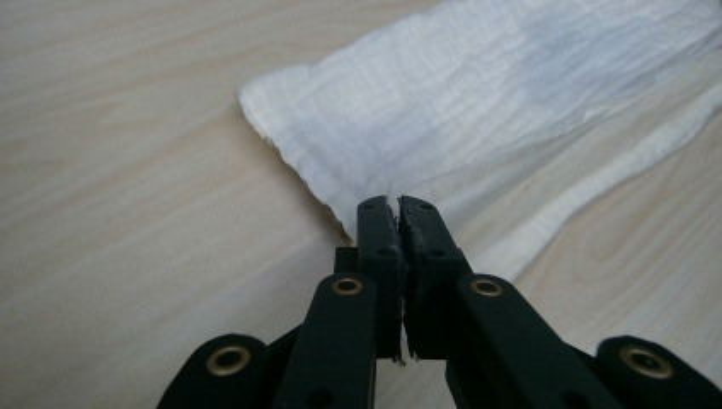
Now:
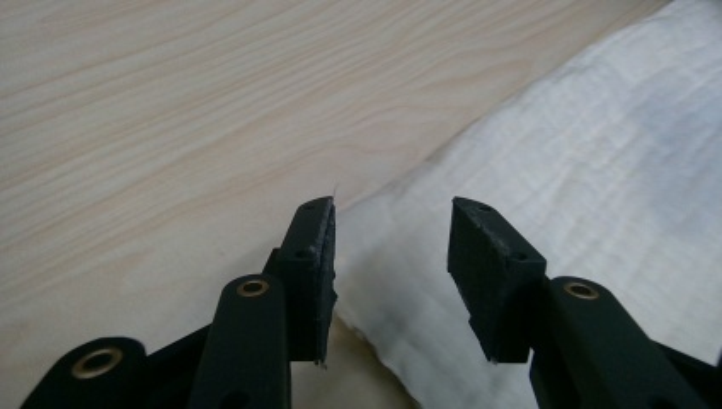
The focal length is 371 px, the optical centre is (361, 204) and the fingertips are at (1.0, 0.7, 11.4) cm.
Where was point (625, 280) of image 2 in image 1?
[489, 131]
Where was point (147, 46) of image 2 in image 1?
out of view
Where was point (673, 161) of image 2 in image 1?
[550, 60]
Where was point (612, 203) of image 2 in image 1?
[492, 83]
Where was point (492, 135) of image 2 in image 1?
[401, 30]
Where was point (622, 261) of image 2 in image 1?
[489, 118]
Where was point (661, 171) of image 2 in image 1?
[538, 66]
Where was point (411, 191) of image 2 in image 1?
[326, 58]
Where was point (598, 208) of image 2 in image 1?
[480, 85]
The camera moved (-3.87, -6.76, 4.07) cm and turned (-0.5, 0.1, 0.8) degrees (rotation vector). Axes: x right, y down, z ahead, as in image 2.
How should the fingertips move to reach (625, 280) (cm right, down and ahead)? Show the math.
Same point in image 1: (489, 131)
Lens distortion: small
With the camera's turn undone = (489, 131) rotated by (0.5, -0.1, -0.8) degrees = (487, 126)
Parallax in y = 126 - 280 = -154 px
Pixels from centre = 126 - 204 = -78 px
Depth = (focal length × move down - pixels from centre × move ahead) / parallax = (371 × (-6.76) - (-78) × 4.07) / (-154) = (-2507.96 - (-317.46)) / (-154) = -2190.5 / (-154) = 14.2 cm
Right of the camera = (x - centre x) × depth / focal length = (625 - 361) × 14.2 / 371 = 10.1 cm
Down from the camera = (y - centre y) × depth / focal length = (280 - 204) × 14.2 / 371 = 2.9 cm
Offset = (right, down, depth) - fingertips = (10.1, 2.9, 14.2) - (1.0, 0.7, 11.4) = (9.1, 2.2, 2.8) cm
Would the fingertips close on that exact spot? no
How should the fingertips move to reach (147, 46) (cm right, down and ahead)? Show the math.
Same point in image 1: out of view, so can't triangulate
Depth by eye ≈ 19.4 cm
Right of the camera ≈ -11.3 cm
Down from the camera ≈ -8.4 cm
Offset = (right, down, depth) - fingertips = (-11.3, -8.4, 19.4) - (1.0, 0.7, 11.4) = (-12.3, -9.1, 8.0) cm
Would the fingertips close on that exact spot? no
